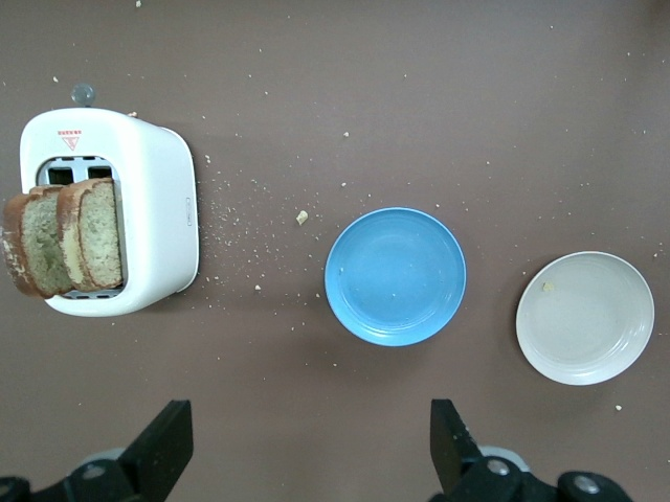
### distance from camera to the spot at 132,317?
Estimated at 23.6 in.

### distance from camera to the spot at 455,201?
Estimated at 22.5 in.

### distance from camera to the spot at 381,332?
Estimated at 23.0 in.

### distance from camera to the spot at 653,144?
Estimated at 22.0 in.

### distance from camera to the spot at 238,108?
Estimated at 22.0 in.

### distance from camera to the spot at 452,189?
Estimated at 22.5 in.

